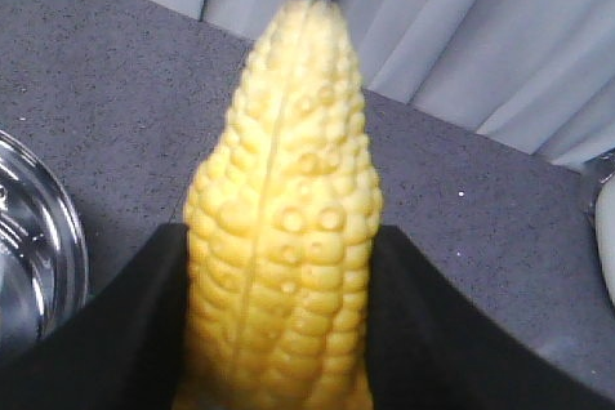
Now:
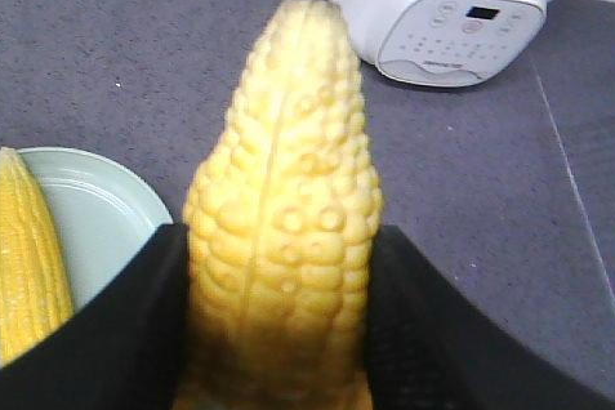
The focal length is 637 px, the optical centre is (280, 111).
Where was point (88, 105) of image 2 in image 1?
hidden
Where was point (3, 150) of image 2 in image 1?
hidden
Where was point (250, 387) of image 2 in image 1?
moved
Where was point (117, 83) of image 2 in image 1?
hidden
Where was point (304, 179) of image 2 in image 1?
moved
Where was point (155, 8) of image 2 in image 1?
[418, 223]
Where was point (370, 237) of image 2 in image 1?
on the gripper
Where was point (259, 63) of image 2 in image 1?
moved
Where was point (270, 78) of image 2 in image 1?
moved
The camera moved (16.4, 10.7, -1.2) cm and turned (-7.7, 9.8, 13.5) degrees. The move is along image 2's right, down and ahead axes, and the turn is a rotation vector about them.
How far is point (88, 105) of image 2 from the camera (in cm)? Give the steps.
In image 1: hidden, so can't triangulate
Estimated depth ≈ 55.8 cm
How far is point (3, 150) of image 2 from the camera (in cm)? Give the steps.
In image 1: hidden, so can't triangulate
Estimated depth ≈ 47.6 cm
